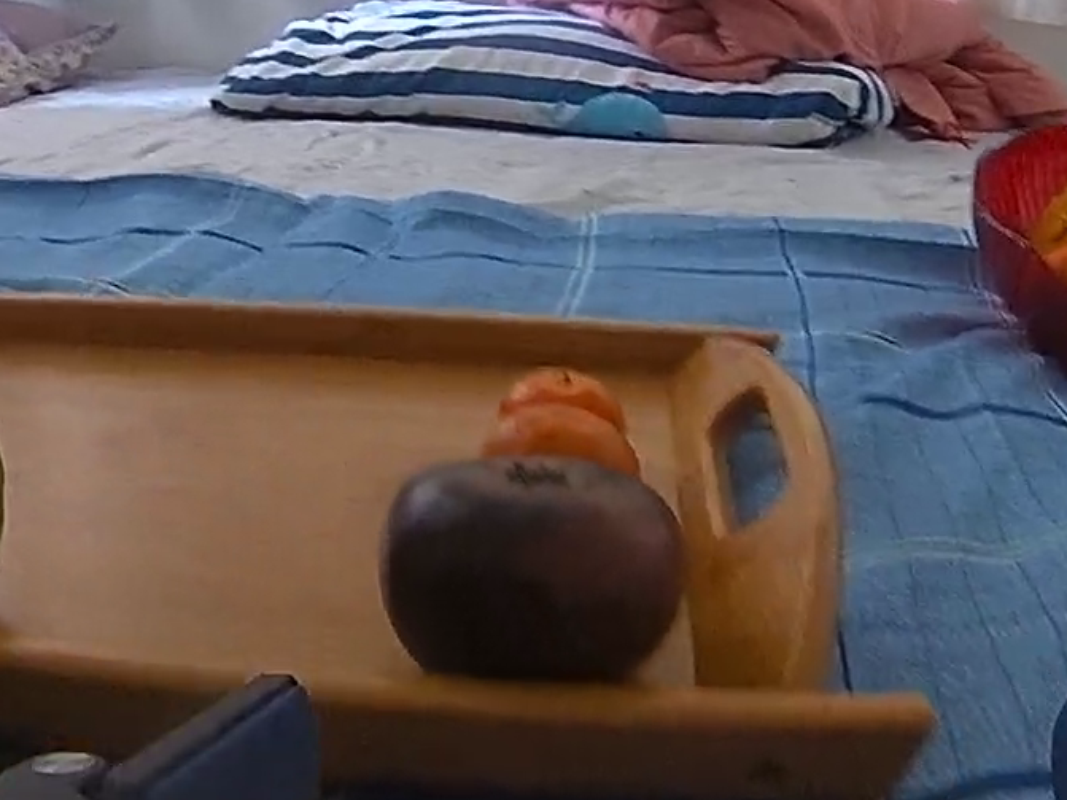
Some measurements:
**Question:** Please work out how wide the small dark fruit located at (522, 570) is.
A: 11.5 centimeters B: 6.1 centimeters
**Answer:** B

**Question:** Which is the closer of the two, the tray located at (204, 462) or the small dark fruit located at (522, 570)?
A: the small dark fruit B: the tray
**Answer:** A

**Question:** Camera distance of the small round orange tangerine located at (547, 427)?
A: 29.9 centimeters B: 14.2 centimeters
**Answer:** A

